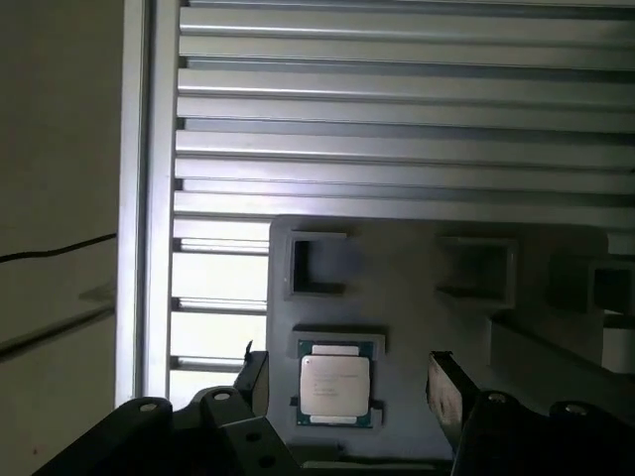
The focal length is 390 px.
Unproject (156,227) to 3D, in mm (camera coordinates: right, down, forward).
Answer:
(-108, -10, 259)

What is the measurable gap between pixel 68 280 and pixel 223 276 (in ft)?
3.471

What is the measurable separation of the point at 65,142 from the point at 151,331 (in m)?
1.067

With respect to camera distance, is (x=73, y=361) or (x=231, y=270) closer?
(x=231, y=270)

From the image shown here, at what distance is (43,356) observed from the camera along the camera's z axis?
1106 millimetres

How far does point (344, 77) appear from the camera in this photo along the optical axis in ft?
0.833

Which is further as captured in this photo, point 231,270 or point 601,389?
point 231,270

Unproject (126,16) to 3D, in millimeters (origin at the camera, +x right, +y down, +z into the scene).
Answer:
(-126, -149, 254)

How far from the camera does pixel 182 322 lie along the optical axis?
26.1 centimetres

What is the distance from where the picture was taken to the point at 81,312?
1.100 meters

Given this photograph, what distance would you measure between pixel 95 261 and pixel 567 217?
1154 millimetres

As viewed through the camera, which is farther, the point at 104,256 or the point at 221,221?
the point at 104,256

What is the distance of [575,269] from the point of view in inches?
8.77

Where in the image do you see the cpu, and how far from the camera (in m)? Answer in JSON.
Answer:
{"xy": [335, 388], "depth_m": 0.239}

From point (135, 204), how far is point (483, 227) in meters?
0.228

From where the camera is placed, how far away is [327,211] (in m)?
0.256

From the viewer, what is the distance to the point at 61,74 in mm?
1076

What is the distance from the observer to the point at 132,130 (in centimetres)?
25.5
